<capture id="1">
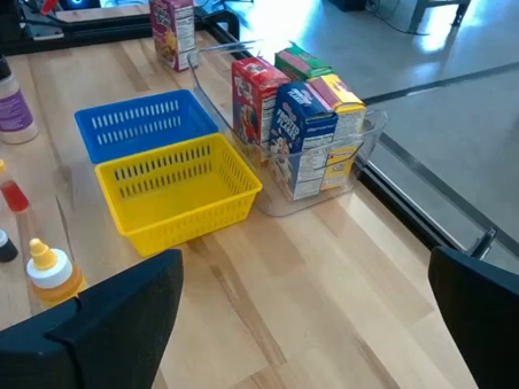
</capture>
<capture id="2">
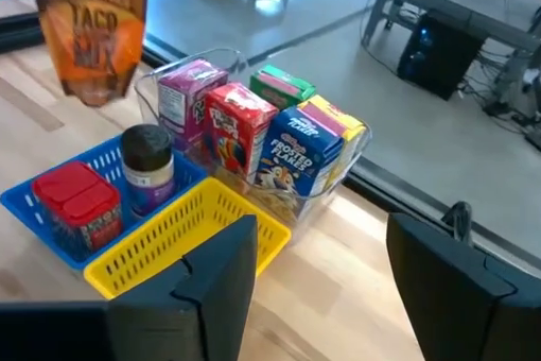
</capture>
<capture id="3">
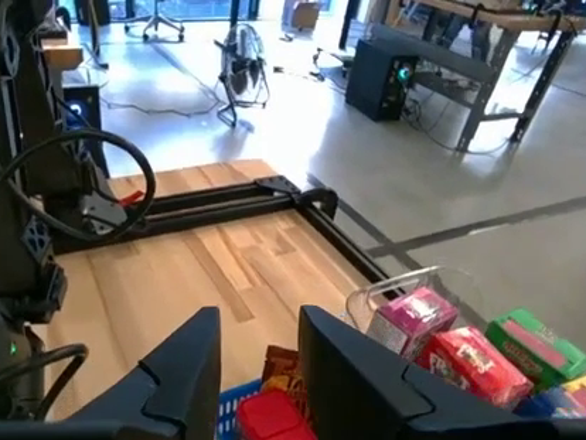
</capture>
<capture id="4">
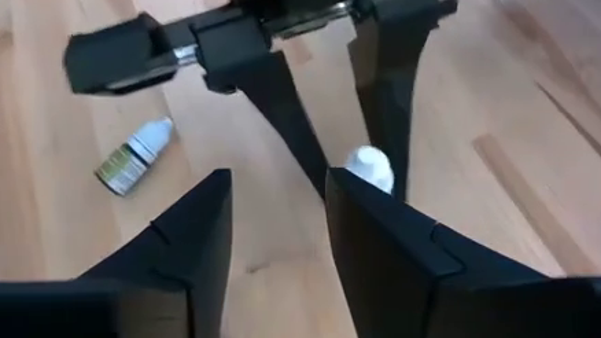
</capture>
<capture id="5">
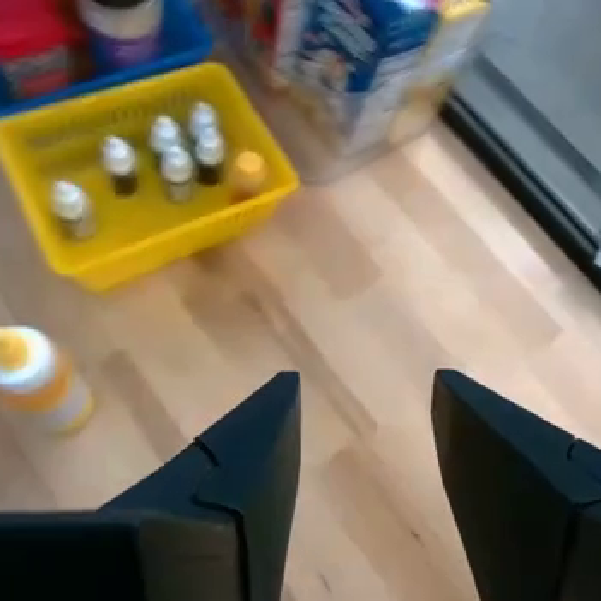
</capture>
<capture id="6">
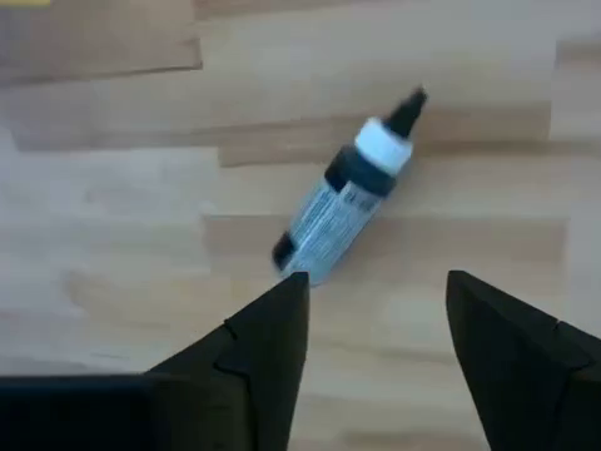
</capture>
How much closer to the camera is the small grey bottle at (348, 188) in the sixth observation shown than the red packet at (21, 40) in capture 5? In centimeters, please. 11.7 cm.
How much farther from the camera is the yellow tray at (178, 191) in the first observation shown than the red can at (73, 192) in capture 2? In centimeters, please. 17.0 cm.
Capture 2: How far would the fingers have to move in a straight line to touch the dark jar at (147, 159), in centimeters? 24.9 cm.
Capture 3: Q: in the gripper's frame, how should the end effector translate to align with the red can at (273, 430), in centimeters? Right by 2.6 cm, down by 19.9 cm.
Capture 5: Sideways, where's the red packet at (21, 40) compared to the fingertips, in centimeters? Left by 18.6 cm.
